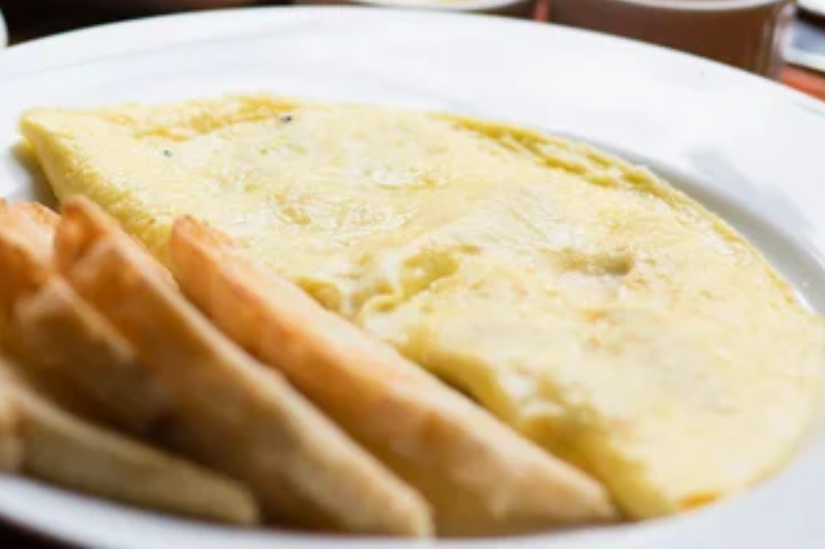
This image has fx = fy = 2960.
[request] What distance separates the omelette at (486, 274) from the camera? A rough figure will do.
[reply] 0.62 meters.
[request] longest dimension the omelette at (486, 274)
A rough figure will do.
[reply] 0.18 meters.
